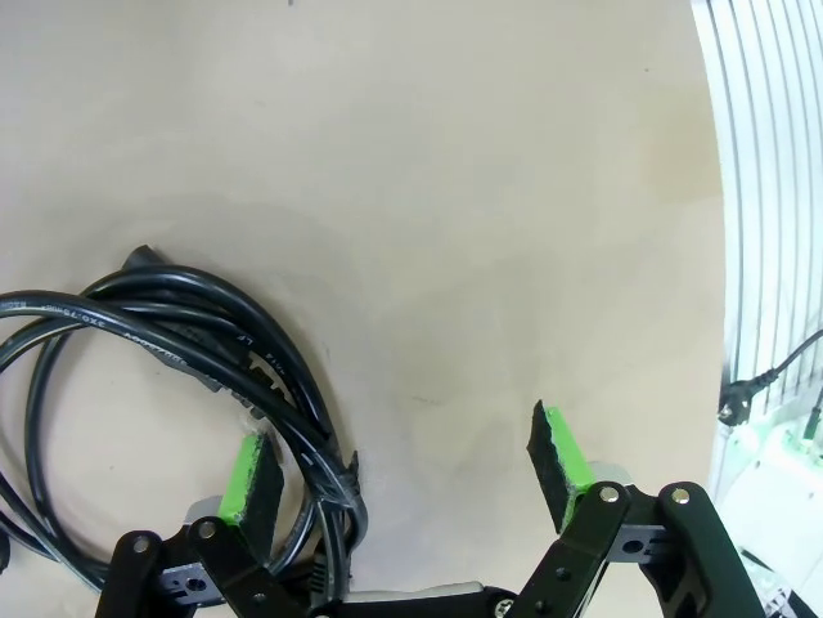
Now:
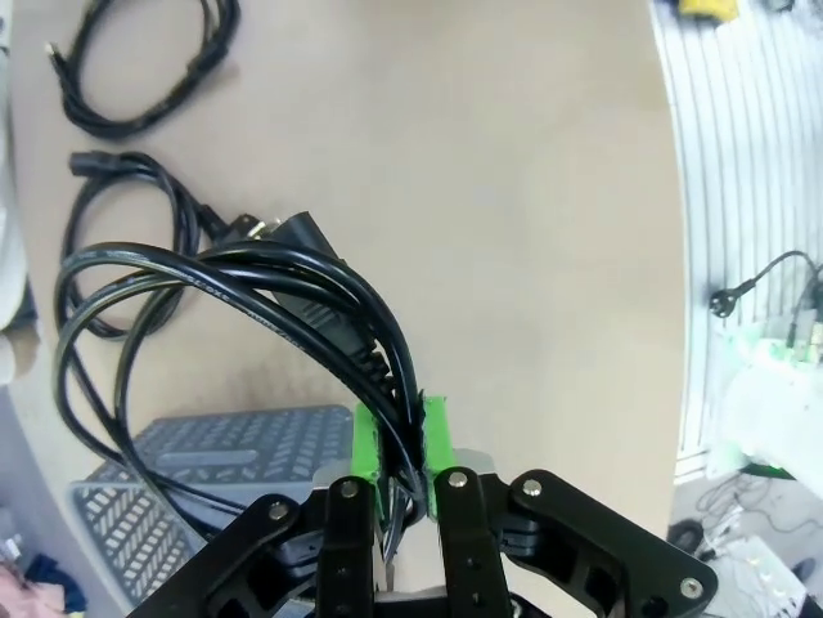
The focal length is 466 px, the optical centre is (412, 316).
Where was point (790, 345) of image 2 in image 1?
[809, 435]
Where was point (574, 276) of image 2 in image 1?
[516, 543]
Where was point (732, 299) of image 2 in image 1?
[746, 403]
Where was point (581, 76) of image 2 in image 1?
[537, 138]
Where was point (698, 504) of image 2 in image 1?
hidden
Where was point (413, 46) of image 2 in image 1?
[102, 139]
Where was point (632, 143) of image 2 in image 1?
[647, 284]
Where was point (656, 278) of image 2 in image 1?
hidden
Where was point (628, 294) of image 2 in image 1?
hidden
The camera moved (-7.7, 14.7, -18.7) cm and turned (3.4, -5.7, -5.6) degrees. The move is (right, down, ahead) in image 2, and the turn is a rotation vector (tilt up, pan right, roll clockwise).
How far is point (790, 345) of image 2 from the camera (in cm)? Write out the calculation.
Same point in image 1: (809, 435)
Lens distortion: too large to triangulate
Estimated depth ≈ 48.7 cm
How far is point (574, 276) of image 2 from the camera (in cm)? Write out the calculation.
Same point in image 1: (516, 543)
Lens distortion: too large to triangulate
Estimated depth ≈ 36.0 cm
